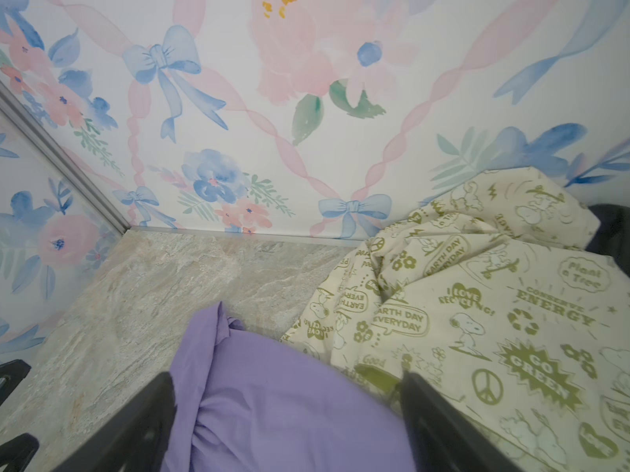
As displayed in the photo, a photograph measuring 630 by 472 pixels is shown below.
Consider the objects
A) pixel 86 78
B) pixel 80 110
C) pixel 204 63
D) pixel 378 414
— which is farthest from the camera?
pixel 80 110

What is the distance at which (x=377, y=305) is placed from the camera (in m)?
0.394

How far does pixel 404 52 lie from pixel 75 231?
0.829 metres

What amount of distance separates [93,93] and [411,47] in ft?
1.800

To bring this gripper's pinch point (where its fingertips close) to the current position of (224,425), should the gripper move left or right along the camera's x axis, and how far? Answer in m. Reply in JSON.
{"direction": "left", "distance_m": 0.124}

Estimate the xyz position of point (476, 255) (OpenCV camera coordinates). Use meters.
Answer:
(0.214, 0.025, 0.382)

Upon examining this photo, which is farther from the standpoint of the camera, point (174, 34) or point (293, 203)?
point (293, 203)

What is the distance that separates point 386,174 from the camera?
0.479 metres

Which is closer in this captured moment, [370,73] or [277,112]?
[370,73]

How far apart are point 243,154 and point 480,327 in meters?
0.451

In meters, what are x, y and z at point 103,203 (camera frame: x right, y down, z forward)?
(-0.592, -0.085, 0.683)

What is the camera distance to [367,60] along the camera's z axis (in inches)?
14.20

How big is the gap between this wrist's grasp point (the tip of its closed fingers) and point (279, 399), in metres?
0.335

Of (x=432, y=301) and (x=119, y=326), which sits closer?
(x=432, y=301)

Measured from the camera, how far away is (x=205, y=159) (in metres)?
0.526

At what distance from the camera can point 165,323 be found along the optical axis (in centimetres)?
52.2

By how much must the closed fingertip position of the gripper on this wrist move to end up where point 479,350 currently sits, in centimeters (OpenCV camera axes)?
(19.3, 7.0, 22.4)

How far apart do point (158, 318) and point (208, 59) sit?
47.2 cm

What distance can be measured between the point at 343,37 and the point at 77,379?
0.718 meters

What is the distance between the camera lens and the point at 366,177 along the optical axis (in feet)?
1.608

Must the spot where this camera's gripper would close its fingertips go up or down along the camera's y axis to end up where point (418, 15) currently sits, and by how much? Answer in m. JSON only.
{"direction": "up", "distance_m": 0.290}

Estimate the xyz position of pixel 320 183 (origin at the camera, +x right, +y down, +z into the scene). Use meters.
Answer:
(0.007, -0.095, 0.519)

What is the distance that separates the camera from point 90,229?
679mm

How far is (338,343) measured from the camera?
38.9 centimetres

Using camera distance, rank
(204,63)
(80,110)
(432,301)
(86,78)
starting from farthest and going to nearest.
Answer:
(80,110) → (86,78) → (204,63) → (432,301)

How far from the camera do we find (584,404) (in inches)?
11.52

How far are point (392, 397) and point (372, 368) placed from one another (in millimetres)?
37
